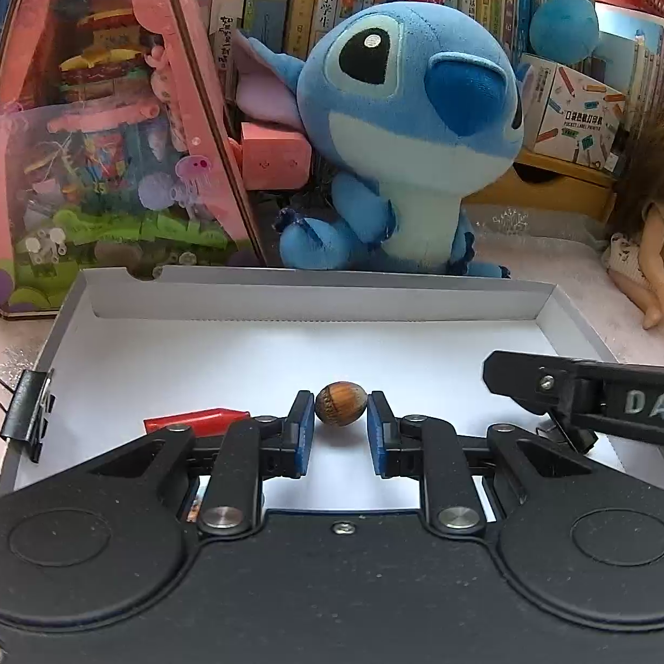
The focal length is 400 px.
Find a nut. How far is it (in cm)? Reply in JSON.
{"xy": [340, 403], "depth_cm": 15.8}
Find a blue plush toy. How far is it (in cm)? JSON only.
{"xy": [400, 142], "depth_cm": 19.3}
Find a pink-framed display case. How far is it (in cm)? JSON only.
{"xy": [113, 142], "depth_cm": 16.7}
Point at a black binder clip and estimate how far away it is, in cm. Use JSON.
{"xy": [25, 414], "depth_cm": 11.2}
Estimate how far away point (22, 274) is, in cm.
17.7
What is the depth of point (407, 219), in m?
0.225
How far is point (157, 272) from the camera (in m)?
0.201
